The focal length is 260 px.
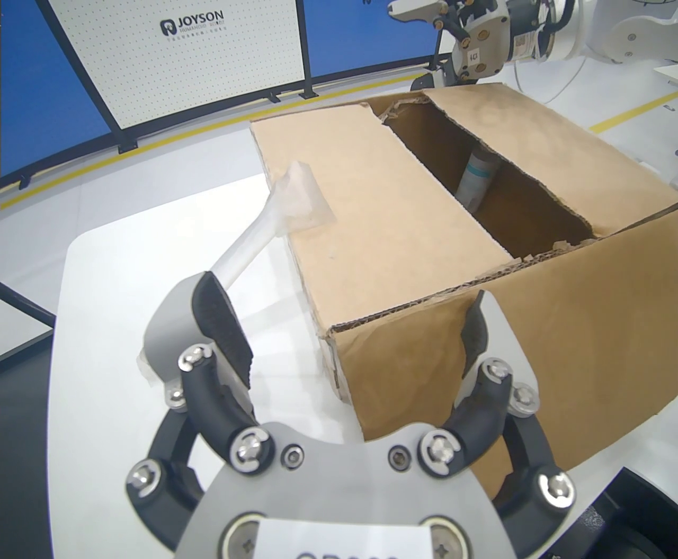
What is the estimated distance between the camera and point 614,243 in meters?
0.137

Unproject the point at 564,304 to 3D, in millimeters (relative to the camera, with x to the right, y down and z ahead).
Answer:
(120, 13, 132)

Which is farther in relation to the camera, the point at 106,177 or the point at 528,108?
the point at 106,177

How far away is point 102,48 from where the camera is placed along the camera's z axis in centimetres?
133.7

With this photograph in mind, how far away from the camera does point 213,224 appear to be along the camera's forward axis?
0.394 metres

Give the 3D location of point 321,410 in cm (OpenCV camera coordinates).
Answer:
(-2.0, 12.7, 24.3)

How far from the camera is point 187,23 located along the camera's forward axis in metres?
1.478

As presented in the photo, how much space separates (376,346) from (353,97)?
2.473 metres

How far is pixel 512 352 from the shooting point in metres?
0.089

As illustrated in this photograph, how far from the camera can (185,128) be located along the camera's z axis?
1852 millimetres

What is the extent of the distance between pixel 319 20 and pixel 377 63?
66.8 cm

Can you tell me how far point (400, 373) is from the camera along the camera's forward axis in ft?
0.398

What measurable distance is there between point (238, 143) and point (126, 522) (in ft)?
6.590

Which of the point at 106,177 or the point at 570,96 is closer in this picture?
the point at 106,177

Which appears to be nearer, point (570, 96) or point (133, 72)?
point (133, 72)

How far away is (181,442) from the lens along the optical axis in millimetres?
74

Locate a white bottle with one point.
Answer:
(476, 174)

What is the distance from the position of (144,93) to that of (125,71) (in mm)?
158
